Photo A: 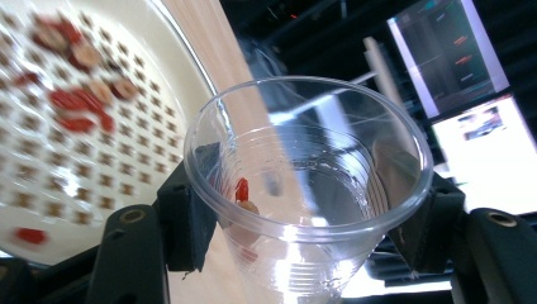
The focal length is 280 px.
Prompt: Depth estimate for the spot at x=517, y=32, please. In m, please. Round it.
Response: 1.7 m

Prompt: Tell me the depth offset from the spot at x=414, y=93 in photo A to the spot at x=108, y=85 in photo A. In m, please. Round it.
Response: -1.5 m

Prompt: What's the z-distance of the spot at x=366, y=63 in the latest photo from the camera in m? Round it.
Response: 1.9 m

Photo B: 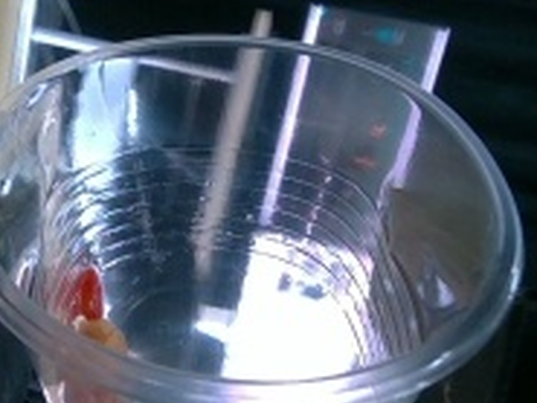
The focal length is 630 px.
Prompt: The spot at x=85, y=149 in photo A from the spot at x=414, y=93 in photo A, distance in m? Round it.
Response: 1.9 m

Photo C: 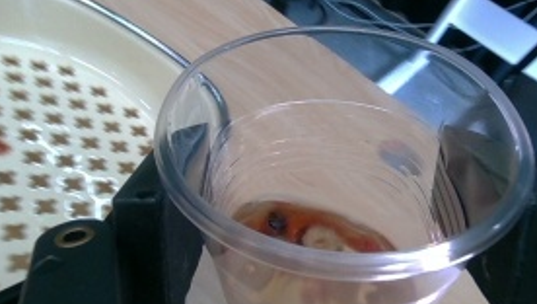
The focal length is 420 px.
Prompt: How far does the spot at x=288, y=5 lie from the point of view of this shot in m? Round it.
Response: 1.7 m

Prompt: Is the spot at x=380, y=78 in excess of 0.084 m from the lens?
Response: yes

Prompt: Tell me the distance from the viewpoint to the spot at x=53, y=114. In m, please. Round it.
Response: 0.2 m

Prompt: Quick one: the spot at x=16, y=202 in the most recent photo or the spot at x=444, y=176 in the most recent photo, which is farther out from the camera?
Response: the spot at x=16, y=202 in the most recent photo

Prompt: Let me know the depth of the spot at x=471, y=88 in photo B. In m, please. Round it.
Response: 2.1 m

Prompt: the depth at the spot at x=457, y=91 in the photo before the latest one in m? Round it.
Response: 2.1 m

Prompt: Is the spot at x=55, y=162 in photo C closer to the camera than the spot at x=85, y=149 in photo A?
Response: no

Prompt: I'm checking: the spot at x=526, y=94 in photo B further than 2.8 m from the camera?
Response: no

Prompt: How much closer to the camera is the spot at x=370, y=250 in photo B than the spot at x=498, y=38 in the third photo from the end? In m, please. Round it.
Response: 1.6 m

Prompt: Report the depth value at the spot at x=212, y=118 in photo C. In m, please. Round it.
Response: 0.1 m

